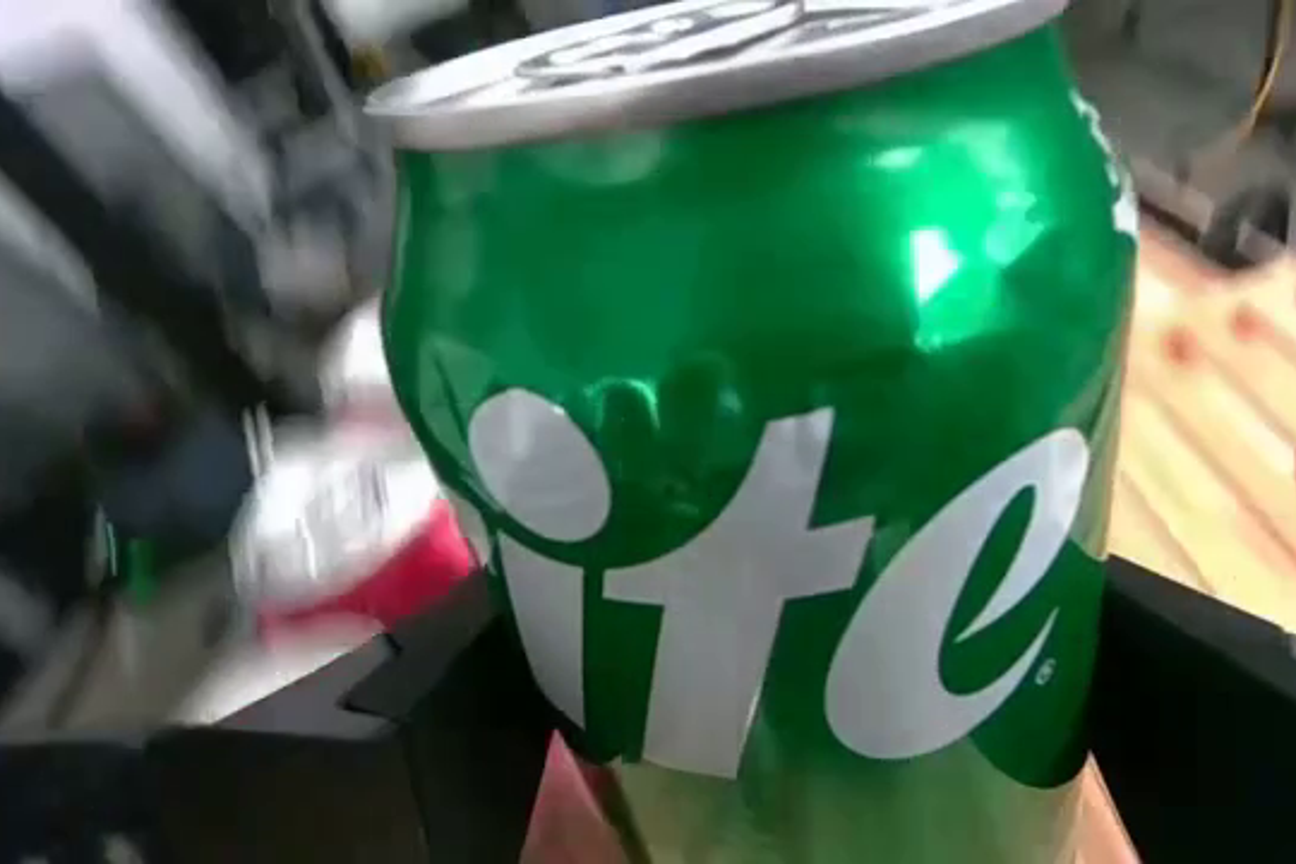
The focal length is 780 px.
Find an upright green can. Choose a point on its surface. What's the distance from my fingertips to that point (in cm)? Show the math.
Where the fingertips would meet: at (827, 563), depth ~ 10.9 cm
Upright green can: at (762, 409), depth ~ 5.6 cm
Ahead = object depth - fingertip depth = 5.6 - 10.9 = -5.3 cm
Right of the fingertips ~ -1.0 cm
Down from the fingertips ~ -2.0 cm
Straight-line distance = sqrt(ahead**2 + right**2 + down**2) = sqrt((-5.3)**2 + (-1.0)**2 + (-2.0)**2) = 5.8 cm
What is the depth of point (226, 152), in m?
2.736
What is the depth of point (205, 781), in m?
0.041
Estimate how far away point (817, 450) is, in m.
0.057
